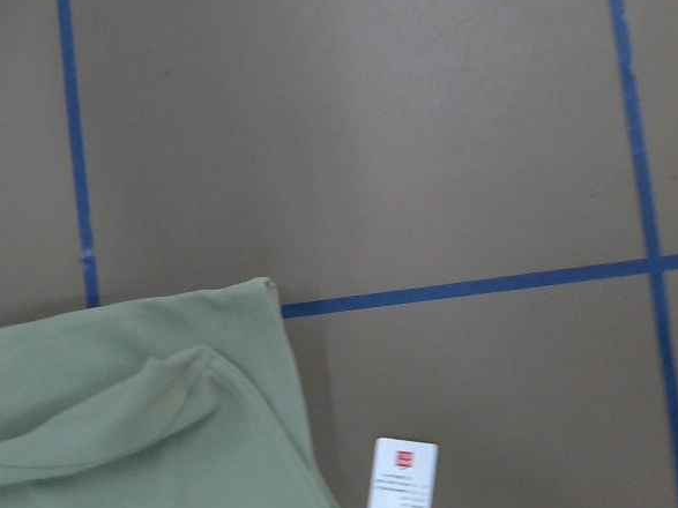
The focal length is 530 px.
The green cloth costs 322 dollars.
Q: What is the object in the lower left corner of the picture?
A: It is a piece of pale green fabric with a fold in it.
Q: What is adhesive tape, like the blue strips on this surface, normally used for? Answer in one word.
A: Sticking
Q: The point at (411, 262): less than 20 centimetres from camera? Write 1 for yes and 0 for no.
A: 0
Q: Looking at this photo, what's the depth of the small red square near (403, 461) (centimeters)? No need to be exact.
A: 37 centimetres
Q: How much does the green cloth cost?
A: The green cloth costs 322 dollars.
Q: I'd like to know the distance between the point at (80, 501) and the small red square near (403, 461). Report lengths in centimeters. No need to be exact.
A: 23 centimetres
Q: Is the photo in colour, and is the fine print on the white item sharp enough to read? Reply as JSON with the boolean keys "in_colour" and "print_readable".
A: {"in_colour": true, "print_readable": false}
Q: Estimate depth: the point at (1, 405). Report lengths in centimeters. No need to be exact.
A: 38 centimetres
